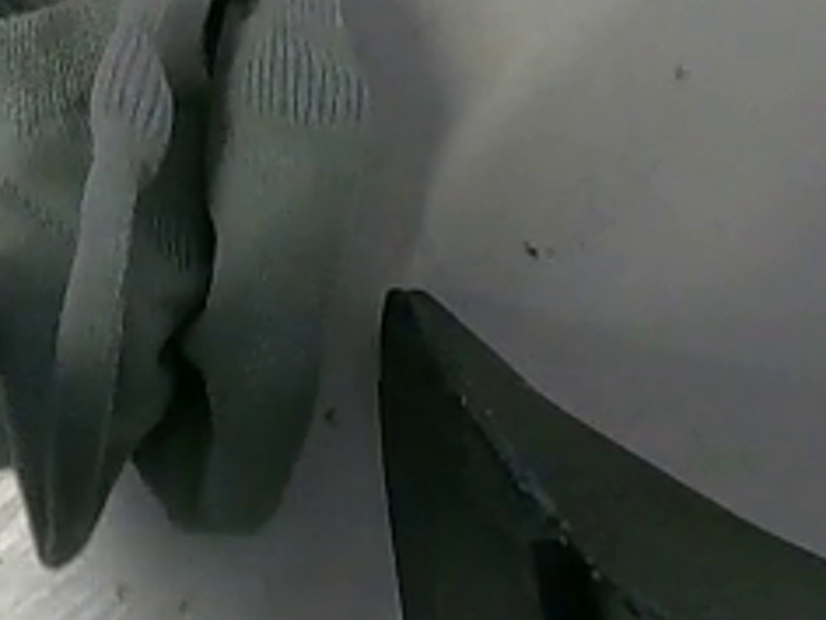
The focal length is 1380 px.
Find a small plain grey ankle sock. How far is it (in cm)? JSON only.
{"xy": [285, 162], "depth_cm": 13.5}
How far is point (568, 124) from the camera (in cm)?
15.0
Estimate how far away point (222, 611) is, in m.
0.16
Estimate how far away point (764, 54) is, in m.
0.14
